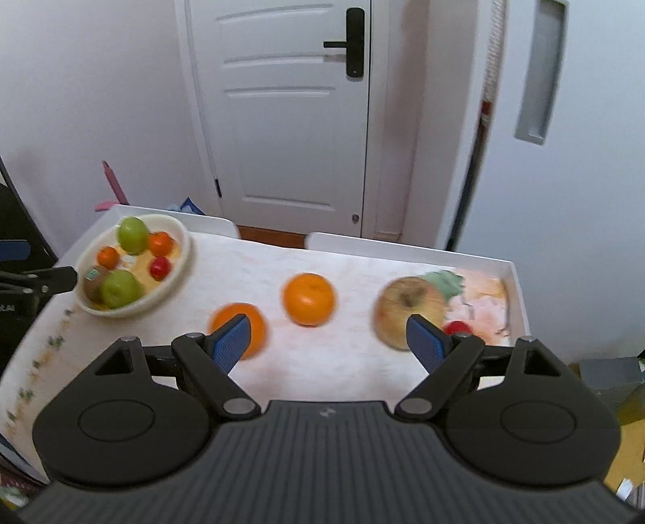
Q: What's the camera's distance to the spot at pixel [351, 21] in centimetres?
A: 83.0 centimetres
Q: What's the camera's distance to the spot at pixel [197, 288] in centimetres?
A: 36.4 centimetres
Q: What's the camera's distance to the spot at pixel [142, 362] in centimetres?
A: 6.8 centimetres
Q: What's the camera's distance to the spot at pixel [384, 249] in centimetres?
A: 37.7 centimetres
